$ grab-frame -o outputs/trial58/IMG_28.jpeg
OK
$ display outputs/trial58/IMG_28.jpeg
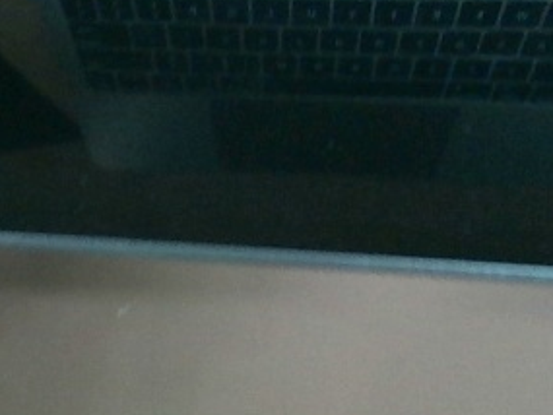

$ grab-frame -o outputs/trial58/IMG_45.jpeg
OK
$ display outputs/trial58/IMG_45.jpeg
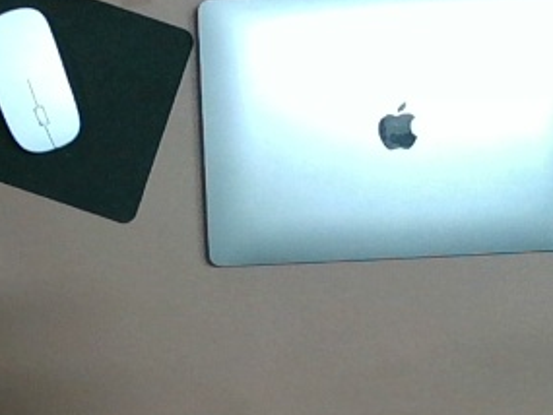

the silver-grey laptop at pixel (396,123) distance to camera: 61 cm
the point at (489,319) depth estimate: 64 cm
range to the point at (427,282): 63 cm
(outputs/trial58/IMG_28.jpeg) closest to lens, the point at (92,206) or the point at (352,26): The point at (92,206)
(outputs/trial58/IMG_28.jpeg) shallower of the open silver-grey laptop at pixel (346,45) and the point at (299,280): The open silver-grey laptop at pixel (346,45)
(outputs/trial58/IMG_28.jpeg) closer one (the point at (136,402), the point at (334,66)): The point at (334,66)
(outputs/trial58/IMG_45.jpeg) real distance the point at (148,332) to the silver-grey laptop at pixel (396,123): 26 cm
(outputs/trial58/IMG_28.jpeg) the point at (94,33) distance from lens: 24 cm
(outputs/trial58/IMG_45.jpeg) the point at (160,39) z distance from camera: 59 cm
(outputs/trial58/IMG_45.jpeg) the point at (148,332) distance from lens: 61 cm
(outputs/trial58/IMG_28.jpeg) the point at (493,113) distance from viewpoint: 21 cm
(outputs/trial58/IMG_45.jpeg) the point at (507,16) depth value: 62 cm
